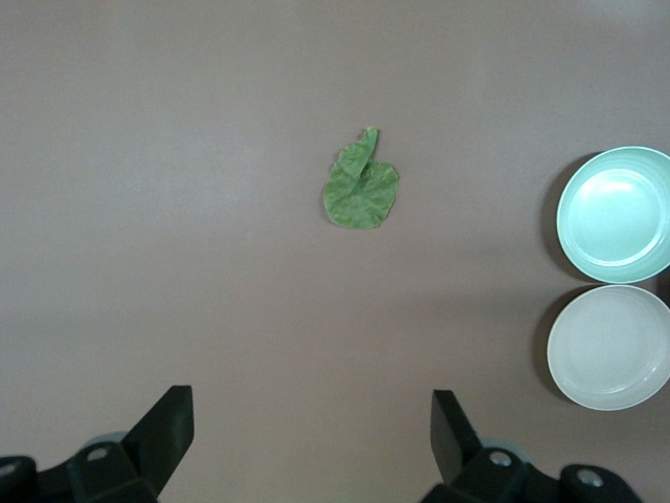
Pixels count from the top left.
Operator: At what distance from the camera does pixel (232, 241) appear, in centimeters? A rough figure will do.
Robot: It's 62 cm away.
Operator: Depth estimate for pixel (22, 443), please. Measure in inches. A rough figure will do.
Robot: That's 26 in.
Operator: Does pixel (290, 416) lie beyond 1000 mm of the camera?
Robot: nope
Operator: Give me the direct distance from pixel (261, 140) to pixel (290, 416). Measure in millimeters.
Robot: I get 435 mm.
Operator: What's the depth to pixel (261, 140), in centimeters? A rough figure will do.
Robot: Looks like 60 cm.
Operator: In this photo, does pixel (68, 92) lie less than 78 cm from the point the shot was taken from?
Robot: yep
